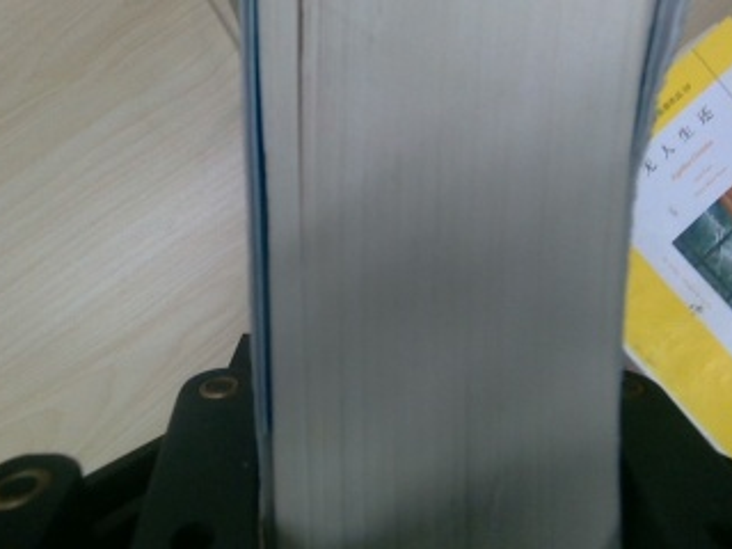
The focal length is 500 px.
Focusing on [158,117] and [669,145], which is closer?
[669,145]

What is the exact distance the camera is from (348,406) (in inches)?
2.35

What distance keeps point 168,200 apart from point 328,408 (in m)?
0.272

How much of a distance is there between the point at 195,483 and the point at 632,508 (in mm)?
53

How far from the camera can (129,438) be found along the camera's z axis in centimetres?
30.1

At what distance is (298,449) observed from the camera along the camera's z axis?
0.200ft

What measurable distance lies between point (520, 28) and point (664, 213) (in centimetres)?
24.2

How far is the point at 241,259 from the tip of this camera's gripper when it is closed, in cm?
21.0

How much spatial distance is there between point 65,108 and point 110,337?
140mm

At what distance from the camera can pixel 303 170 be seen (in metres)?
0.055

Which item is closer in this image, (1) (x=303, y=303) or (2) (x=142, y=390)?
(1) (x=303, y=303)

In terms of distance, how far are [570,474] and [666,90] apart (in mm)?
252

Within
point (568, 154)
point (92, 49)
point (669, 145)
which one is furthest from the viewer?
point (92, 49)

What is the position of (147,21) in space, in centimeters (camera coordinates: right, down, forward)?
(-13.2, -15.3, 29.3)

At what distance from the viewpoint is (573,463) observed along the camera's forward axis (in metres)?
0.062

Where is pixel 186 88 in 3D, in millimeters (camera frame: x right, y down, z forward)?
(-110, -114, 297)

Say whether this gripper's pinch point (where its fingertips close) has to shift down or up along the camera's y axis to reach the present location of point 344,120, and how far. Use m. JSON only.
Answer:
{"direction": "up", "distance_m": 0.024}

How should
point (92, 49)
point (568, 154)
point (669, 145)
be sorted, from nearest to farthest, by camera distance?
point (568, 154), point (669, 145), point (92, 49)

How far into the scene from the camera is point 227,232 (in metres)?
0.303

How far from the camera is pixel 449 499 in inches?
2.45

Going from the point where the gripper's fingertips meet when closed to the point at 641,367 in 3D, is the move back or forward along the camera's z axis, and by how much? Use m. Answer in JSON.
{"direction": "forward", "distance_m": 0.146}

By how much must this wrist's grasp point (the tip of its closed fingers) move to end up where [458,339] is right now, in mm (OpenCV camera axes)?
(6, 0, -55)

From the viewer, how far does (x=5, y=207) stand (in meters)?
0.286

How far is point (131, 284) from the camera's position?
0.976ft

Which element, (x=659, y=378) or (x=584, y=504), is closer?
(x=584, y=504)

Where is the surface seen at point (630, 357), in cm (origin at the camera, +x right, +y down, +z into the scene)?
(13.5, 4.3, 25.9)

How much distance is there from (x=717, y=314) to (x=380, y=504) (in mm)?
268
